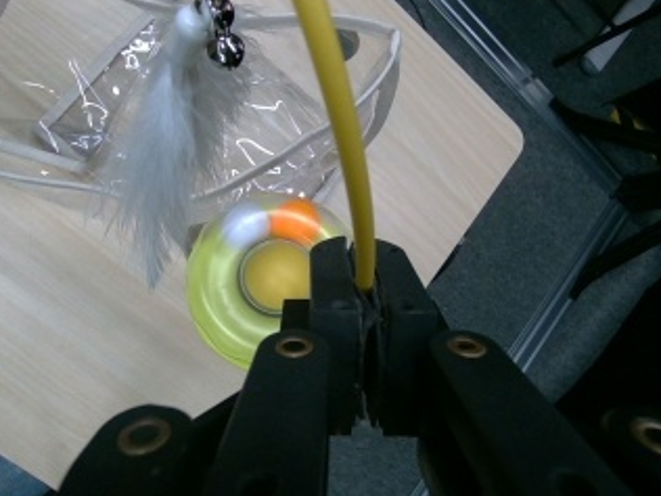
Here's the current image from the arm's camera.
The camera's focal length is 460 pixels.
Is pixel 17,319 at less than 530 mm from the camera? Format: JSON Answer: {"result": true}
Checking: how far is pixel 417,30 from my camera right now, in millimetres? Format: JSON Answer: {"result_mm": 524}
By what amount is pixel 371,335 deeper than pixel 448,413, in millimetres? Format: JSON Answer: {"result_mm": 23}
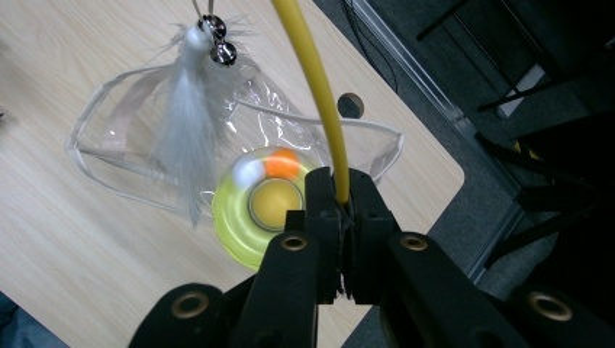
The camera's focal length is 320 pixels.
Is pixel 550,264 at less than 2500 mm from the camera? Format: JSON Answer: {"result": true}
Checking: how far is pixel 332,311 from my camera right now, in millimetres? Format: JSON Answer: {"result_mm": 487}
By what amount is pixel 390,83 deeper than pixel 293,93, in millimetres? Format: JSON Answer: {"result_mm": 808}
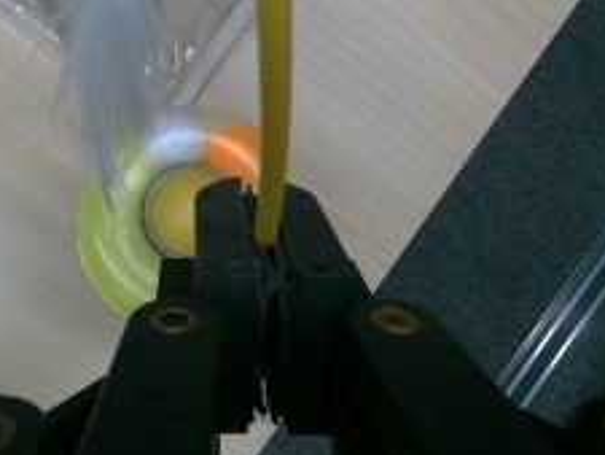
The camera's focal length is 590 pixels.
Is pixel 385,82 at less than 200 mm from the camera? Format: JSON Answer: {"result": false}
Checking: how far is pixel 587,119 from my camera right now, in millimetres? Format: JSON Answer: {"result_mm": 1173}
By what amount is pixel 520,71 deeper than pixel 289,281, in millimetres? Format: JSON Answer: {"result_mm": 290}
